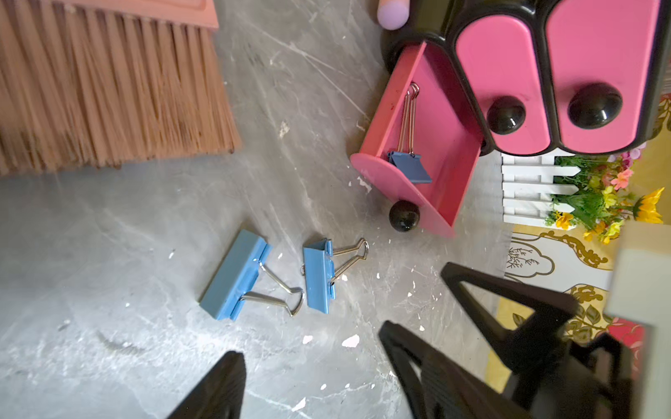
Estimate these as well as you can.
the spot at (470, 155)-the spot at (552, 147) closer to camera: the spot at (552, 147)
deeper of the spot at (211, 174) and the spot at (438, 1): the spot at (438, 1)
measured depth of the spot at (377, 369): 320 millimeters
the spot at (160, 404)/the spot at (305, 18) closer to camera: the spot at (160, 404)
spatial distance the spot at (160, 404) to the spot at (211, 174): 130 millimeters
